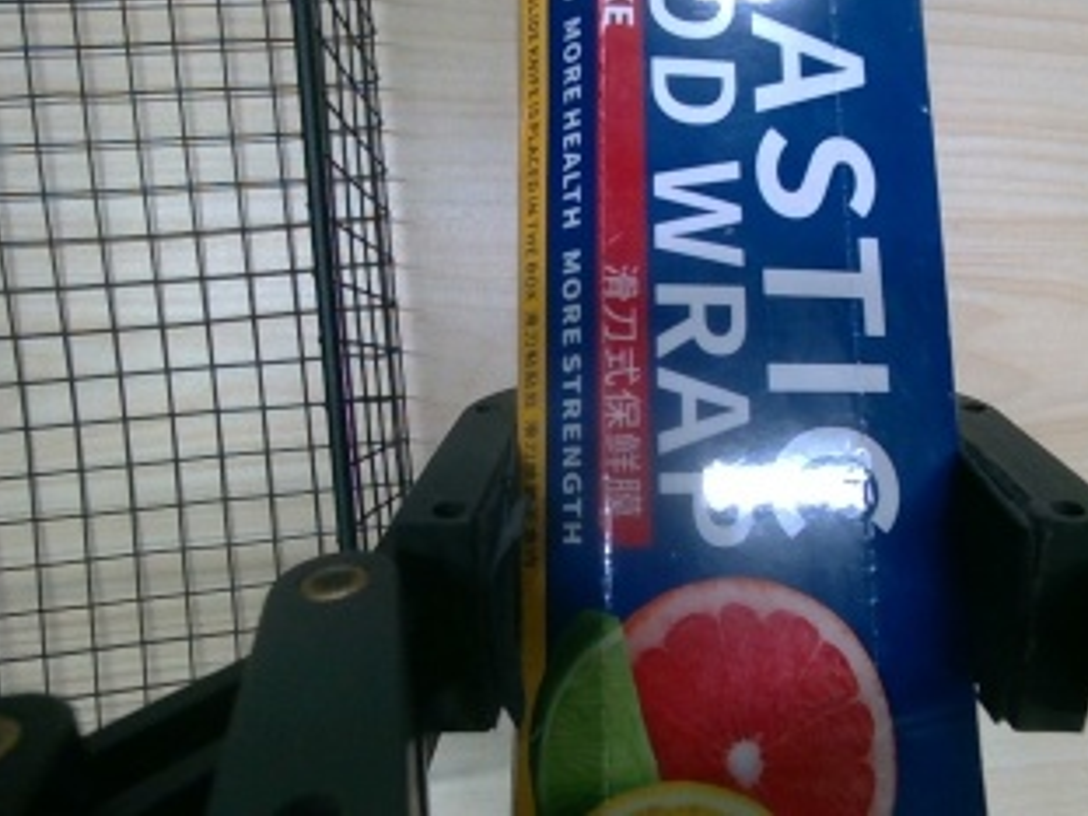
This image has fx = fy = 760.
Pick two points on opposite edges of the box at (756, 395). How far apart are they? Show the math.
Real span ~ 5.0 cm
Edge pixels: (523, 395), (953, 395)
Span in pixels = 953 - 523 = 430 px
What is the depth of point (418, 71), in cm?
22.3
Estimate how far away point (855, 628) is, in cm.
8.0
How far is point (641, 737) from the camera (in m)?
0.075
